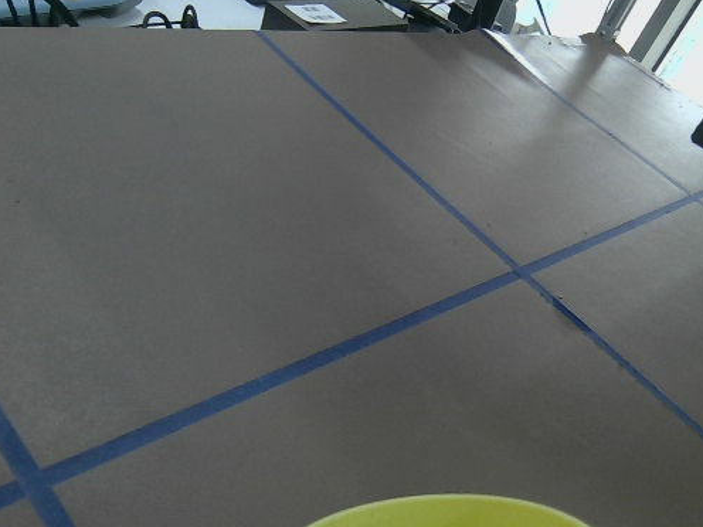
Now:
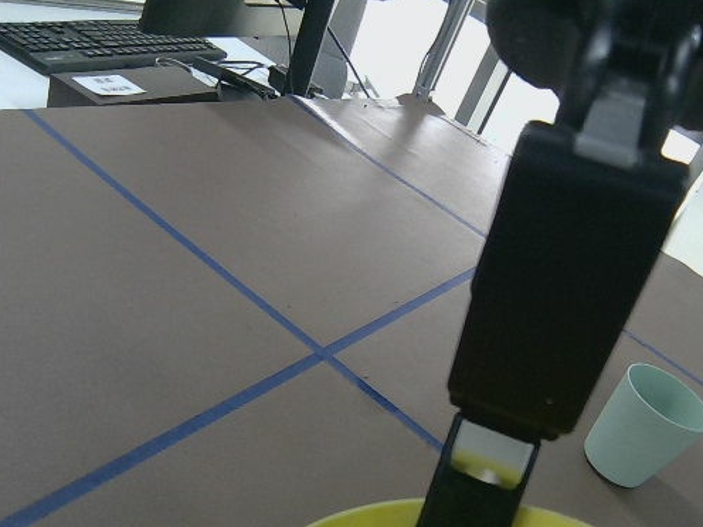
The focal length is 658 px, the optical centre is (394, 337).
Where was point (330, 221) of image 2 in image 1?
[522, 152]
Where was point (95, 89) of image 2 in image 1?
[304, 17]
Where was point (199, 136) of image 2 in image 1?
[400, 63]
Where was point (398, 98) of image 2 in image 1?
[582, 37]
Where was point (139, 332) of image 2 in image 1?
[364, 234]
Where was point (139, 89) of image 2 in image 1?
[341, 19]
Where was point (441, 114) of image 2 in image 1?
[624, 55]
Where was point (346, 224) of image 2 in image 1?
[536, 156]
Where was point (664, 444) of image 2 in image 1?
out of view
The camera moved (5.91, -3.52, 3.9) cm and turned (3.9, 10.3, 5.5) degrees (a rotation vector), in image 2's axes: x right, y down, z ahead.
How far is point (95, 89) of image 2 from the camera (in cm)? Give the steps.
Same point in image 1: (304, 17)
Lens distortion: small
Without the rotation = (304, 17) rotated by (-3.9, -10.3, -5.5) degrees = (155, 73)
Disparity in x = 155 - 95 = 60 px
Pixels from centre = 155 - 394 = -239 px
Depth = (focal length * move right - pixels from centre * move ahead) / disparity = (658 * 5.91 - (-239) * 3.9) / 60 = (3888.78 - (-932.1)) / 60 = 4820.88 / 60 = 80.3 cm
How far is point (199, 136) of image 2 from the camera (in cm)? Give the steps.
Same point in image 1: (400, 63)
Lens distortion: small
Without the rotation = (400, 63) rotated by (-3.9, -10.3, -5.5) degrees = (258, 116)
Disparity in x = 258 - 199 = 59 px
Pixels from centre = 258 - 394 = -136 px
Depth = (focal length * move right - pixels from centre * move ahead) / disparity = (658 * 5.91 - (-136) * 3.9) / 59 = (3888.78 - (-530.4)) / 59 = 4419.18 / 59 = 74.9 cm
